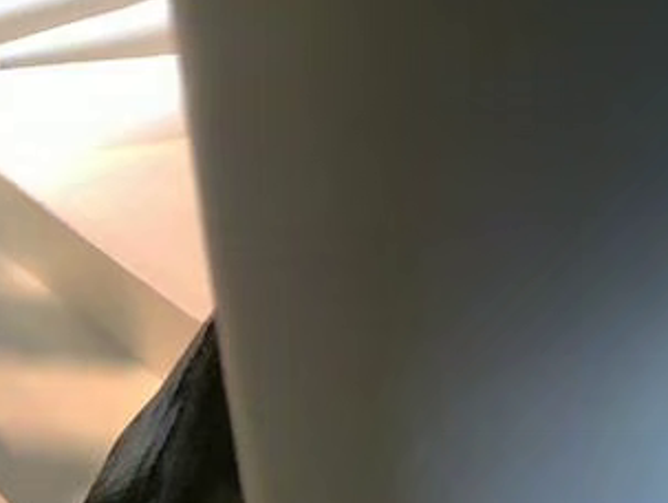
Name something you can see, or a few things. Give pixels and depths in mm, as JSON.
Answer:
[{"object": "white leg", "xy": [662, 182], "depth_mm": 45}]

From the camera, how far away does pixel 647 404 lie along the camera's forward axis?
5.2 cm

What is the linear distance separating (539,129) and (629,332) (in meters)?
0.014

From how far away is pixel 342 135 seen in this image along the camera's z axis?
5.0cm

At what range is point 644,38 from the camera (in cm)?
4.2

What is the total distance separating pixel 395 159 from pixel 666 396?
0.022 m

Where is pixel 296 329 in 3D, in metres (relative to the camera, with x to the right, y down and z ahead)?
(-0.002, 0.005, 0.059)

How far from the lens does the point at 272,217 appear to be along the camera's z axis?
0.057 m

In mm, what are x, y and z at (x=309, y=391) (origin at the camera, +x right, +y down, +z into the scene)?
(-1, 9, 60)

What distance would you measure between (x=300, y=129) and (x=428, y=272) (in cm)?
1.1

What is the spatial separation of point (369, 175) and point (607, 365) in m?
0.018

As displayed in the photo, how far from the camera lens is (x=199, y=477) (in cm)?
6.8

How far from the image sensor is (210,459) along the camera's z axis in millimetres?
69

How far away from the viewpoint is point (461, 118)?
0.152 feet

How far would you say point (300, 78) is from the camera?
0.050m
